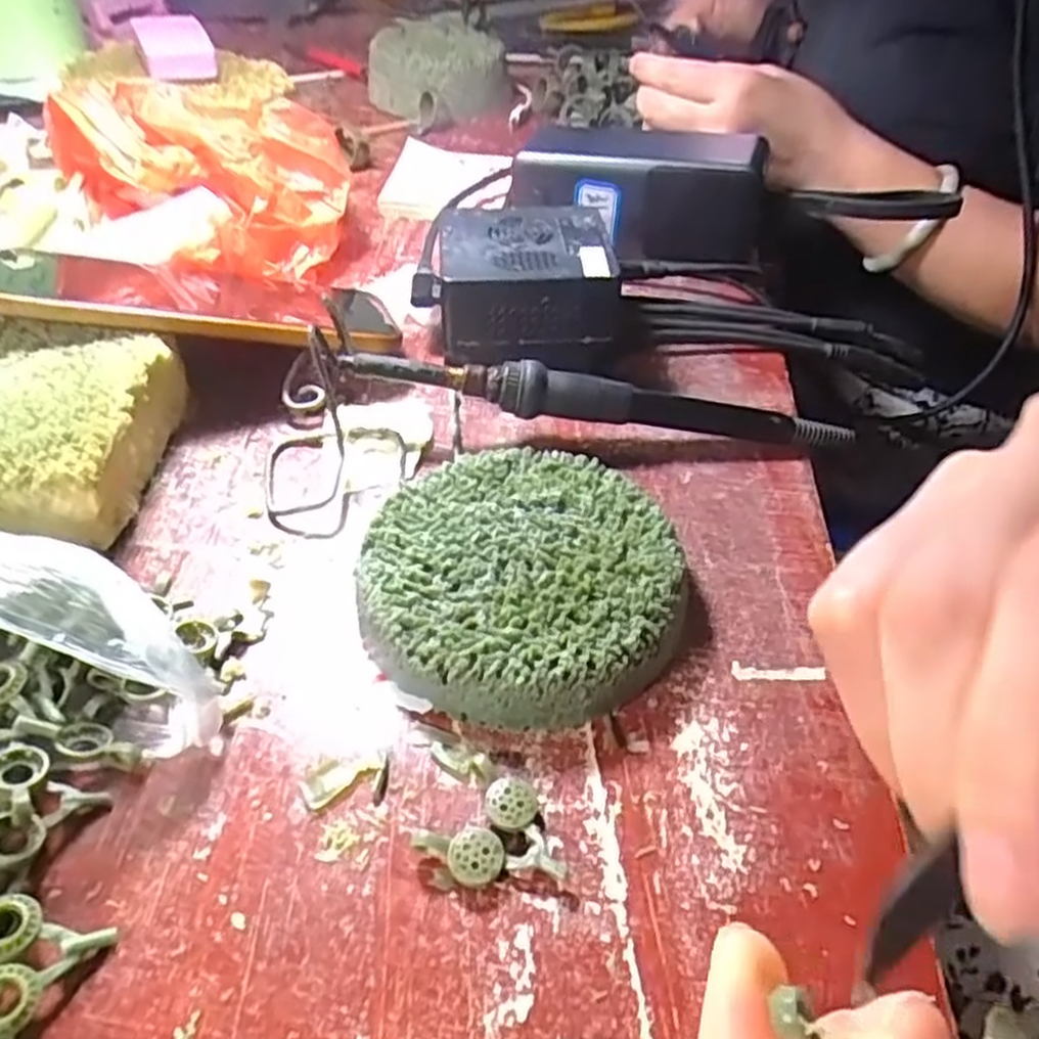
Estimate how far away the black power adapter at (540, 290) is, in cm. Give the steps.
Edges: (438, 282), (621, 282)
Actual size ≈ 8.5 cm
Apparent size = 621 − 438 = 183 px
Focal length ≈ 790 px
Distance = focal length × actual size ÷ apparent size = 790 × 8.5 ÷ 183 = 36.7 cm
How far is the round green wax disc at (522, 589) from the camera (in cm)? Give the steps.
Edges: (354, 583), (690, 583)
Actual size ≈ 10.9 cm
Apparent size = 690 − 354 = 336 px
Distance = focal length × actual size ÷ apparent size = 790 × 10.9 ÷ 336 = 25.6 cm
